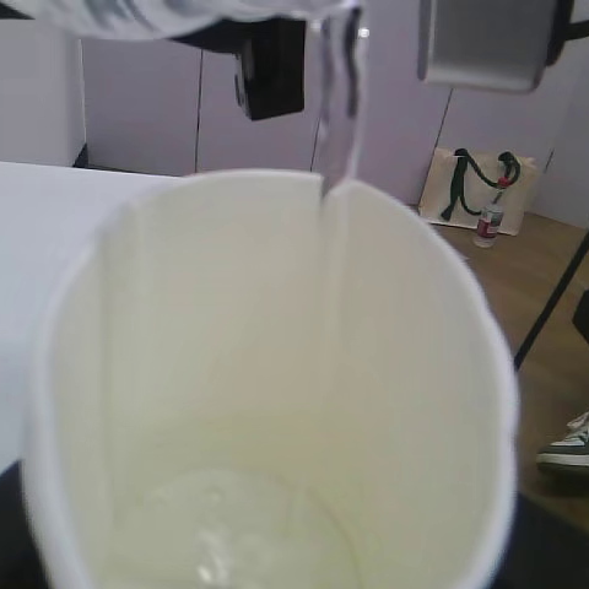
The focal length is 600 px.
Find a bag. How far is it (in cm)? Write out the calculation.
Location: (477, 184)
Opposite edges: (426, 181), (531, 197)
Span in the image = √((531 − 426)² + (197 − 181)²) = 106 px
Physical span ≈ 37.1 cm
Depth = focal length × physical span ÷ span in the image = 600 × 37.1 ÷ 106 = 210.0 cm
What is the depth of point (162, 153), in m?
1.99
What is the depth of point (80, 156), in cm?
185.5
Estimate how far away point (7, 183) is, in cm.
44.3
